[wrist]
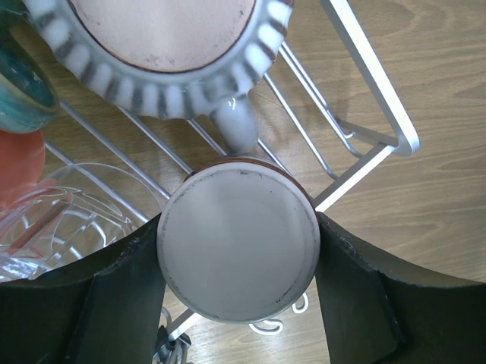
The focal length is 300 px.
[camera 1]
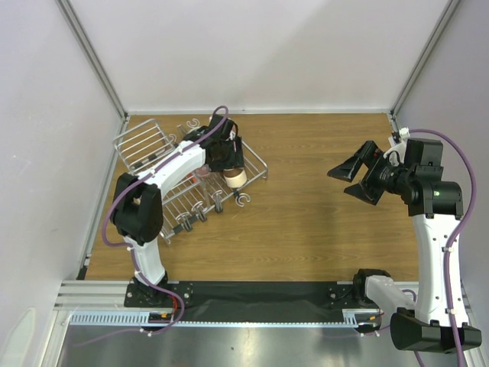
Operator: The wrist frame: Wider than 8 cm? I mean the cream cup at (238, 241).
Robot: no
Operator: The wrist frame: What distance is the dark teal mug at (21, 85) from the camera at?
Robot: about 11.4 cm
